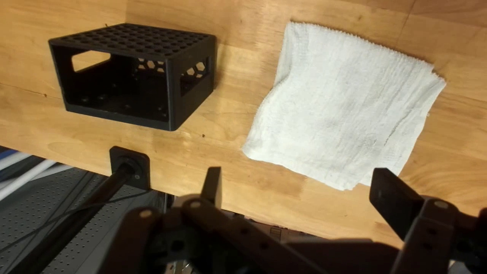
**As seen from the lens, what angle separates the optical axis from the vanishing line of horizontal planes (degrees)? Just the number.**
58

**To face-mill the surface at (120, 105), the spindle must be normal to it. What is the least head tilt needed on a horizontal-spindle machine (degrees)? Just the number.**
5

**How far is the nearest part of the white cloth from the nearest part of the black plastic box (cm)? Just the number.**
7

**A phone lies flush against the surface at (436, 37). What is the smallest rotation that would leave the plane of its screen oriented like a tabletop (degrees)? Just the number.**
0

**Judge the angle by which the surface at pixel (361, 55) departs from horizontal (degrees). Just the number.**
4

